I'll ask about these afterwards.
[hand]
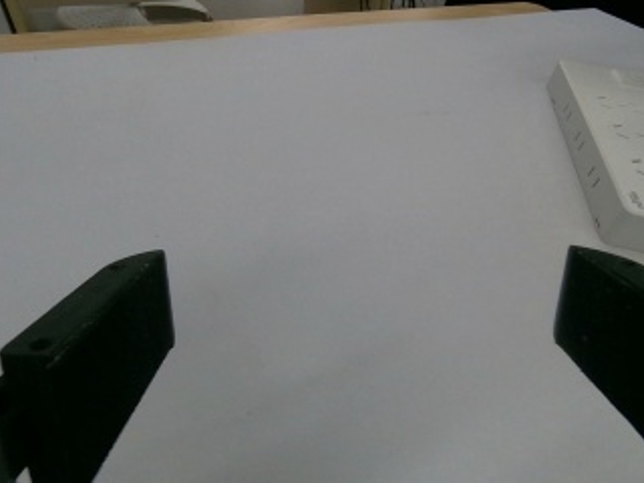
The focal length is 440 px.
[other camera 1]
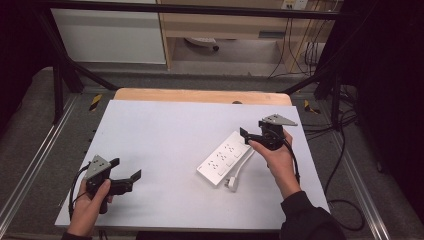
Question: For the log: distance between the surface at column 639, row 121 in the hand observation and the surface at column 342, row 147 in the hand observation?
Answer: around 21.2 cm

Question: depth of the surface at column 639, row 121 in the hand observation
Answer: around 30.8 cm

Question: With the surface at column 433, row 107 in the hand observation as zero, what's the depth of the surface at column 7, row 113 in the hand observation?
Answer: around -6.5 cm

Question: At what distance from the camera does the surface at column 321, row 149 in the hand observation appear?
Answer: around 28.4 cm

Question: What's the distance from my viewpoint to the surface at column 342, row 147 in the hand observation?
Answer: around 28.8 cm

